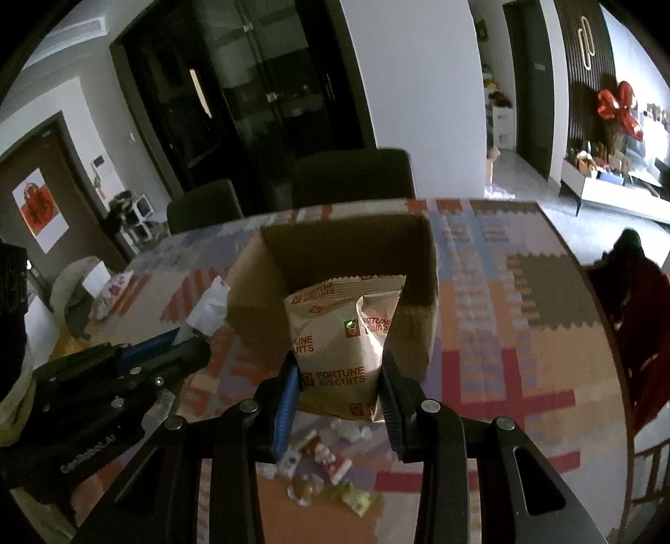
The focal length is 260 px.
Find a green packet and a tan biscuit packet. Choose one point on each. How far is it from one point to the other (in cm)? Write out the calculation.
Green packet: pixel (359, 501), depth ≈ 20.7 cm
Tan biscuit packet: pixel (338, 320), depth ≈ 10.3 cm
Difference across the image ≈ 21.7 cm
Depth difference = 20.7 - 10.3 = 10.4 cm
Total distance = √(difference across the image² + depth difference²) = √(21.7² + 10.4²) = 24.1 cm
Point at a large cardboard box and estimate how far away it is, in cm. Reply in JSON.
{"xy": [284, 259], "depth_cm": 38.7}
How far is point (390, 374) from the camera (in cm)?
9.7
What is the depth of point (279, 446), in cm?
6.9
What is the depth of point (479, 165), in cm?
114.5
